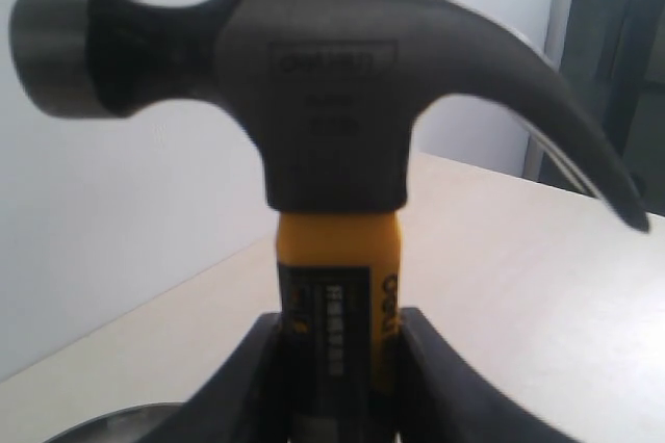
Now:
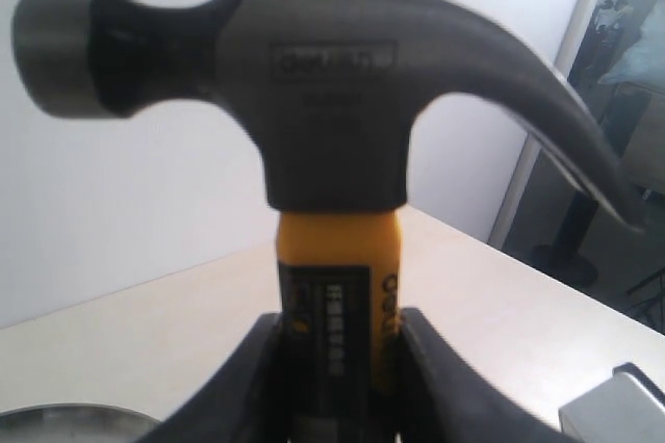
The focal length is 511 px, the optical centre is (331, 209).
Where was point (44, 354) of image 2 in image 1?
[100, 365]
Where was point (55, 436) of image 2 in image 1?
[124, 439]
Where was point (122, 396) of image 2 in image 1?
[180, 392]
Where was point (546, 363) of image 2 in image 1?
[596, 284]
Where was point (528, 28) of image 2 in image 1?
out of view
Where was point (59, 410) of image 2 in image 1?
[123, 415]
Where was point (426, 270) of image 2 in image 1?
[457, 216]
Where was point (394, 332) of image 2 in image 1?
on the gripper
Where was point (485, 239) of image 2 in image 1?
[518, 172]
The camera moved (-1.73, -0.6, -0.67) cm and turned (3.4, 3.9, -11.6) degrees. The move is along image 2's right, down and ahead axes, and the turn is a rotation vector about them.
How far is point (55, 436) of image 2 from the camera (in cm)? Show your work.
Same point in image 1: (124, 439)
Lens distortion: small
Corrected for the turn = (124, 439) rotated by (-3.4, -3.9, 11.6) degrees = (28, 432)
Parallax in x = 28 - 55 = -27 px
Pixels from centre = 28 - 331 = -303 px
Depth = (focal length * move right - pixels from centre * move ahead) / parallax = (511 * (-1.73) - (-303) * (-0.67)) / (-27) = (-884.03 - 203.01) / (-27) = -1087.04 / (-27) = 40.3 cm
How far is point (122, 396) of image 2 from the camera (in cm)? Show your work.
Same point in image 1: (180, 392)
Lens distortion: small
Corrected for the turn = (180, 392) rotated by (-3.4, -3.9, 11.6) degrees = (99, 392)
Parallax in x = 99 - 122 = -23 px
Pixels from centre = 99 - 331 = -232 px
Depth = (focal length * move right - pixels from centre * move ahead) / parallax = (511 * (-1.73) - (-232) * (-0.67)) / (-23) = (-884.03 - 155.44) / (-23) = -1039.47 / (-23) = 45.2 cm
